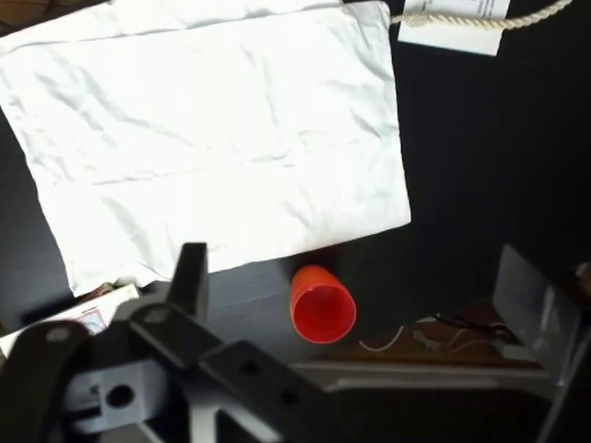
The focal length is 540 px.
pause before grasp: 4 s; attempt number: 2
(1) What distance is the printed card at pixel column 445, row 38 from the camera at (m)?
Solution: In camera coordinates, the printed card at pixel column 445, row 38 has a depth of 0.673 m.
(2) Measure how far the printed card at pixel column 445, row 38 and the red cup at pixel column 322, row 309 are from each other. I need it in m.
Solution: As the crow flies, the printed card at pixel column 445, row 38 to the red cup at pixel column 322, row 309 is 0.371 m.
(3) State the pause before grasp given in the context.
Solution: The pause before grasp is 4 s.
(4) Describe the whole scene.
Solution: A white cloth with visible creases lies on a dark surface, and a red cup sits near its lower edge. A pale rope and a piece of white paper with print are at the top right, while a white item with a picture on it is at the lower left. Dark gripper parts fill much of the bottom, and some cables can be seen beyond the edge of the surface.
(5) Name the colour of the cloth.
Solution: White
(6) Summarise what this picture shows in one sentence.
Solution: A wrist or gripper camera looks down at a dark surface holding a folded white cloth and a red cup, with dark gripper parts along the bottom of the view.
